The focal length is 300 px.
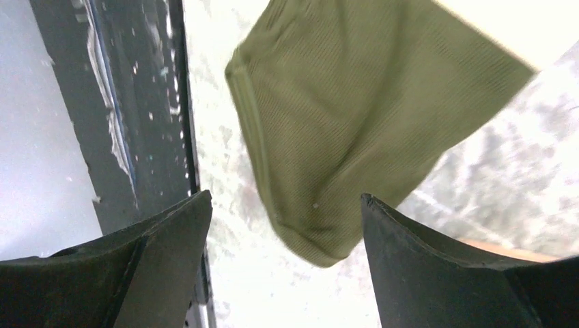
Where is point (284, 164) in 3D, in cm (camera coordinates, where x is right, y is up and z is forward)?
(-0.8, -0.1, 23.8)

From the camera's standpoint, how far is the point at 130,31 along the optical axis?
8.49 inches

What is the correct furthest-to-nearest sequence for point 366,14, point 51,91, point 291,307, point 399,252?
point 291,307
point 51,91
point 366,14
point 399,252

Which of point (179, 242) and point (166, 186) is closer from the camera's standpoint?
point (179, 242)

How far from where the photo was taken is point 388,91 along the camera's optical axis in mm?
191

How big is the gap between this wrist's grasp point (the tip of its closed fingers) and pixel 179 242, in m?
0.055

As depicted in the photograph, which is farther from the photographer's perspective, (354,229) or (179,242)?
(354,229)

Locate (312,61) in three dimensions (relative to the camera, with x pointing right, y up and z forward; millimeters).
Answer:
(11, 67, 194)

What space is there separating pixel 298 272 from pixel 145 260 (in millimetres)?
230

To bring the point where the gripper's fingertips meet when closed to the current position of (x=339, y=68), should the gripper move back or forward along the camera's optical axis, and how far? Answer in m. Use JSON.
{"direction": "forward", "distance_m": 0.043}

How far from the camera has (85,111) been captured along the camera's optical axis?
25.8 centimetres

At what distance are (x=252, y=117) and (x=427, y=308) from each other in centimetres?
18.1

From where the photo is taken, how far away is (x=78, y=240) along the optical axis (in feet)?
1.203

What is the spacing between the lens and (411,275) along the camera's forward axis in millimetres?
82

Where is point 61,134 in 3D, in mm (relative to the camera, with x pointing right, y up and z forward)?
(-224, 27, 281)

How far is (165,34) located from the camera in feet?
0.691

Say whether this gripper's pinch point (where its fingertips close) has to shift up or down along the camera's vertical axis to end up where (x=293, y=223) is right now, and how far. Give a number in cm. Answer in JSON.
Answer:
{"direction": "down", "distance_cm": 3.6}

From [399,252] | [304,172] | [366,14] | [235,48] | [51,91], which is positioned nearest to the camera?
[399,252]

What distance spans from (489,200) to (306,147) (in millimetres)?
136

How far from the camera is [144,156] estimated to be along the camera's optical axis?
0.270 metres

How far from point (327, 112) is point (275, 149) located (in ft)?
0.171

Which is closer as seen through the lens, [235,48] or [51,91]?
[235,48]

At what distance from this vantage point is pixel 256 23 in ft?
0.630

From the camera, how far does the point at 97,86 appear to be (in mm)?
242

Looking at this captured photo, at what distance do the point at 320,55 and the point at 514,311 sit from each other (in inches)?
6.78

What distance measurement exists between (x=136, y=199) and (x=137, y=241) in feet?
0.802

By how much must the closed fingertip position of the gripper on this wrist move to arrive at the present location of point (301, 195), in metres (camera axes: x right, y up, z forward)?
(0.011, -0.008, 0.099)
